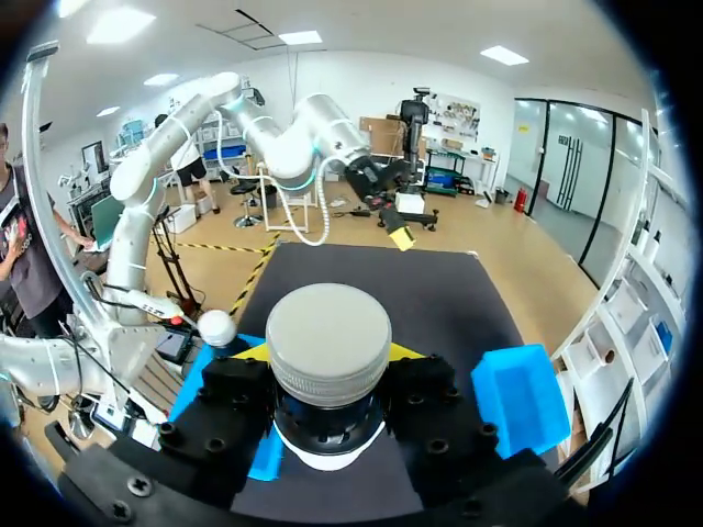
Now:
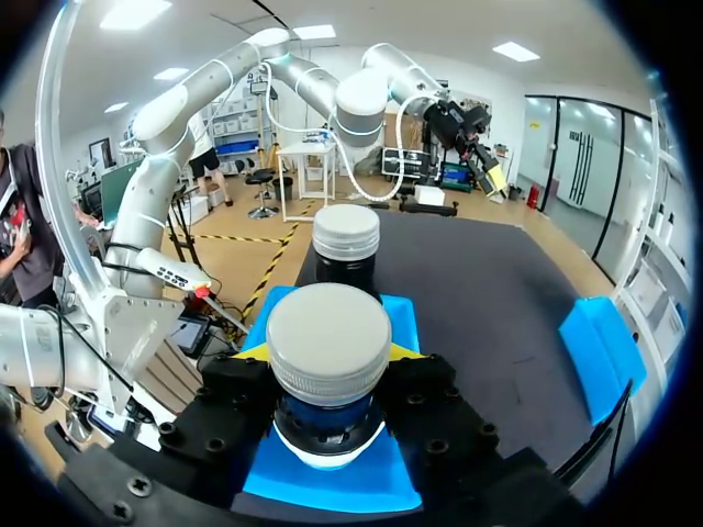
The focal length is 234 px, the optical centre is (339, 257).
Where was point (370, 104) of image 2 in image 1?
[294, 168]
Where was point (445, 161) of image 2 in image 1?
[430, 166]
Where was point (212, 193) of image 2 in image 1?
[200, 201]
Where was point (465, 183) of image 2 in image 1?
[450, 188]
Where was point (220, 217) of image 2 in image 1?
[207, 226]
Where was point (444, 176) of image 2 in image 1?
[429, 180]
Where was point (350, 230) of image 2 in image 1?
[212, 332]
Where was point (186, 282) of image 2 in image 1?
[163, 314]
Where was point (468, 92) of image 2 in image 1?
[456, 96]
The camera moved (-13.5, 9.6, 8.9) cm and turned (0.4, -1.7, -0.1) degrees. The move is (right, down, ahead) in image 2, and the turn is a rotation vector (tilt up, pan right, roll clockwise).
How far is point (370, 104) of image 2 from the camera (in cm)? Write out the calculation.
Match in image 1: (294, 168)
Lens distortion: too large to triangulate
Estimated depth ≈ 35.1 cm
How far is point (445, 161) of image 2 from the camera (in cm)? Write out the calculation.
Match in image 1: (430, 166)
Lens distortion: too large to triangulate
Estimated depth ≈ 343.2 cm
